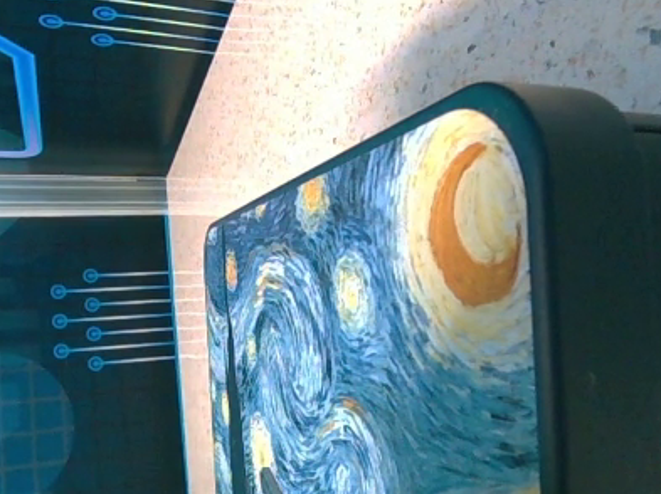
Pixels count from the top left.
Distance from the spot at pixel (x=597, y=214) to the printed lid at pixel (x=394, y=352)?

4.1 cm

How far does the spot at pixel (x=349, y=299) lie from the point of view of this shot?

11.8 cm

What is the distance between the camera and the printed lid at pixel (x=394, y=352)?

10.3 cm

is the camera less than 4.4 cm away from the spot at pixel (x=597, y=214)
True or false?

false

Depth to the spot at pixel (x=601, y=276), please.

7.2 cm

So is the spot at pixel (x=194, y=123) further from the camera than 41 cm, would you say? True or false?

true

